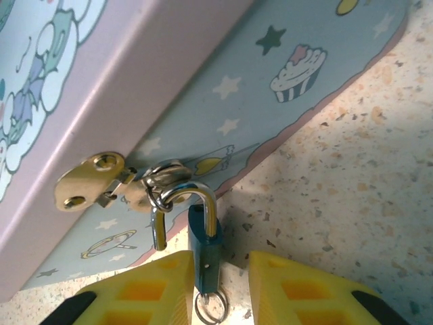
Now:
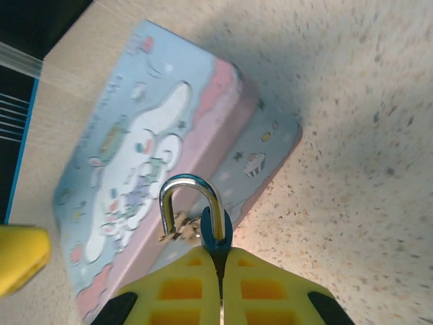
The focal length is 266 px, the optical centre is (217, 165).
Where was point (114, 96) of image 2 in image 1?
out of view
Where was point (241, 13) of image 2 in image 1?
out of view
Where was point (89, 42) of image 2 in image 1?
out of view
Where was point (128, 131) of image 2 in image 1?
out of view
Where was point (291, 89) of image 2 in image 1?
out of view
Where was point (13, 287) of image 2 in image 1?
out of view
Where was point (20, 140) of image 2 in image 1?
out of view
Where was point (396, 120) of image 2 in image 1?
out of view
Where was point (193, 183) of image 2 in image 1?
moved
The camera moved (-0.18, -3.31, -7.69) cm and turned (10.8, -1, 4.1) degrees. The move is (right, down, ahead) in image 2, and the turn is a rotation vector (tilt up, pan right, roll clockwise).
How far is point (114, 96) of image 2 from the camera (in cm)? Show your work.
Match in image 1: out of view, so can't triangulate
Depth ≈ 19.1 cm
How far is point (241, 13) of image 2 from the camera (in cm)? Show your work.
Match in image 1: out of view, so can't triangulate
Depth ≈ 23.7 cm
